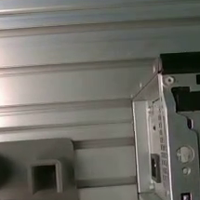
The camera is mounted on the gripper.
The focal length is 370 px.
Which of the two, the surface at (187, 124) or the surface at (113, 26), is further from the camera?
[1] the surface at (187, 124)
[2] the surface at (113, 26)
Answer: 2
How far back from the lens is the surface at (73, 55)?
[1] 38 cm
[2] 169 cm
[3] 80 cm
Answer: 1
Estimate the distance that separates the surface at (187, 124) and the surface at (39, 161).
[1] 26 cm
[2] 17 cm
Answer: 2
Check whether the distance from the camera to the surface at (39, 161) exceeds 20 cm.
[1] No
[2] Yes
Answer: 2
